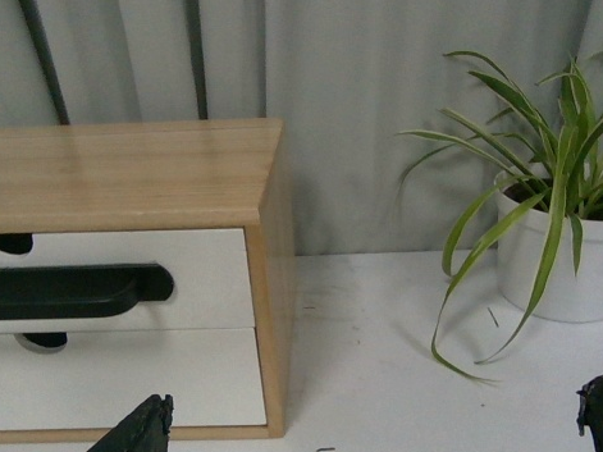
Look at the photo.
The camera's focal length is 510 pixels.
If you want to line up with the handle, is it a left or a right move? left
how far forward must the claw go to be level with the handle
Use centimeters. around 21.2 cm
